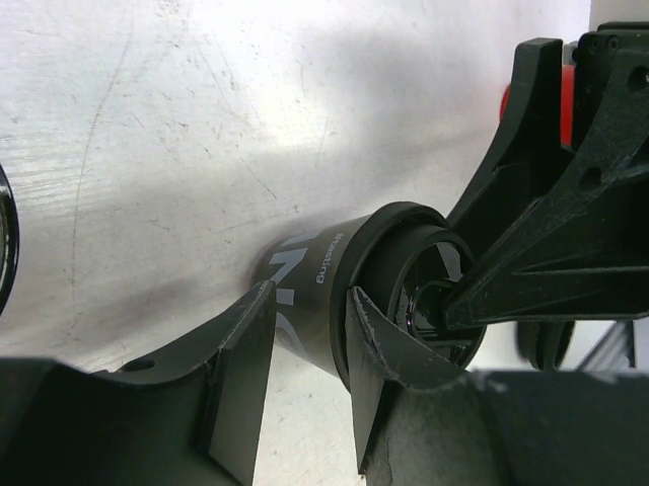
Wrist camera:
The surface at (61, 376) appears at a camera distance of 35 mm.
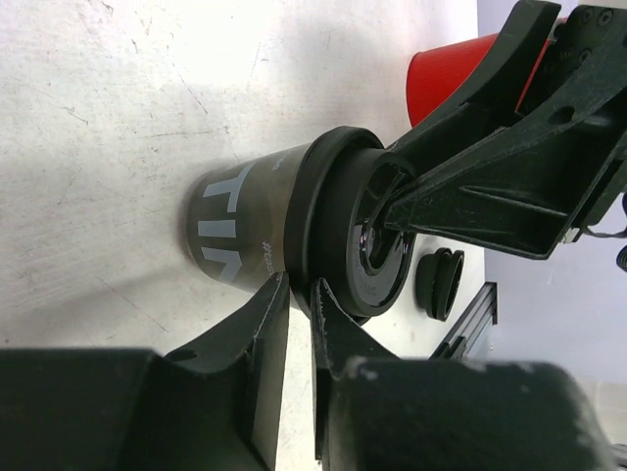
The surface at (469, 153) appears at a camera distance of 163 mm.
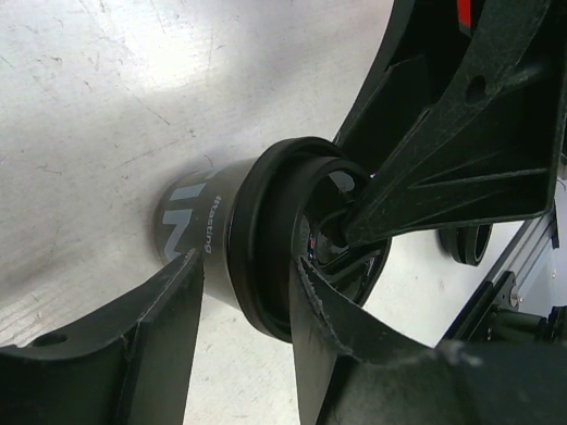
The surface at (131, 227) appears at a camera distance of 226 mm.
